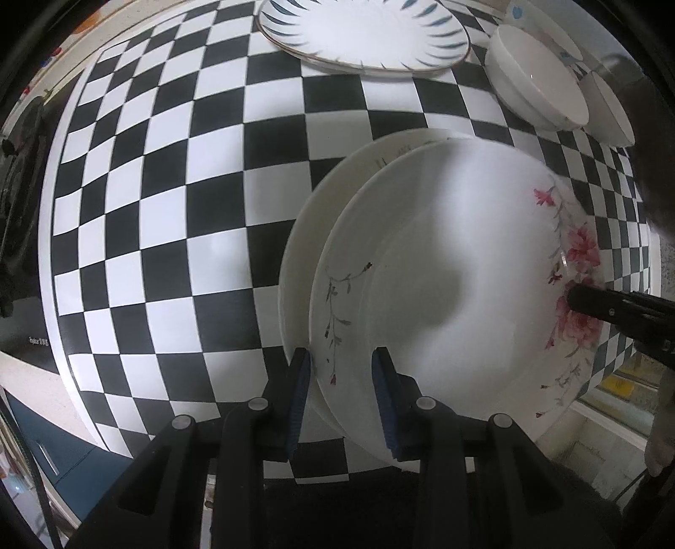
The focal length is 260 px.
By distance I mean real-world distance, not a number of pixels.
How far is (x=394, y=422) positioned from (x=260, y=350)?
0.10 m

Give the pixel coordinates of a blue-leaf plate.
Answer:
(363, 33)

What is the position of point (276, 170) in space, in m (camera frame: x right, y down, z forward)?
(-0.040, -0.072, 0.147)

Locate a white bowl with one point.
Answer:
(535, 85)

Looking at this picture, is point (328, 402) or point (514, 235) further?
point (514, 235)

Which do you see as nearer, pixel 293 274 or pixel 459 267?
pixel 293 274

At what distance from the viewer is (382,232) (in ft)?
0.39

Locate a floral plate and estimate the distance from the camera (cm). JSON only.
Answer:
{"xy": [443, 286], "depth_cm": 14.3}

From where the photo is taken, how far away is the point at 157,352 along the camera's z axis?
0.479 feet

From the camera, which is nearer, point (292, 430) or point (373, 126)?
point (292, 430)

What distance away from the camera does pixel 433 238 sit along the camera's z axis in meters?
0.13

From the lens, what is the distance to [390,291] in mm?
134

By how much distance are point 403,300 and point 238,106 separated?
173 mm

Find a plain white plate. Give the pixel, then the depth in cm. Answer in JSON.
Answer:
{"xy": [312, 237], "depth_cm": 11.4}

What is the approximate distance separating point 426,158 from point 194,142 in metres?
0.15

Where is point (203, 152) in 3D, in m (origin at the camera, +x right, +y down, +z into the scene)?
(-0.094, -0.092, 0.141)

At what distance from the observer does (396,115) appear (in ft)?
0.49

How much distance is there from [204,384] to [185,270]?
78 millimetres

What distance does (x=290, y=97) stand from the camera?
0.14 meters

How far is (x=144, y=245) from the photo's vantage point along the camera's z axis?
141 millimetres

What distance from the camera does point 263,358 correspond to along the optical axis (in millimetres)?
152
